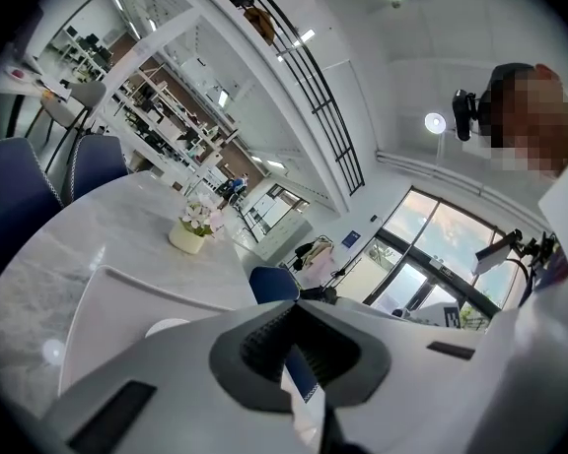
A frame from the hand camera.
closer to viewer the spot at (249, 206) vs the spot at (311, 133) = The spot at (311, 133)
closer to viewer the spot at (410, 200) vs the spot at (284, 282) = The spot at (284, 282)
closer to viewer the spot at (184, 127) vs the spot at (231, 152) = The spot at (184, 127)
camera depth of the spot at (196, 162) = 2.25m
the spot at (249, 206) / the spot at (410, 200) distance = 5.45m
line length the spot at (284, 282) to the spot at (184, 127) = 2.64m
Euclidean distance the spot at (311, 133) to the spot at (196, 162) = 2.15m
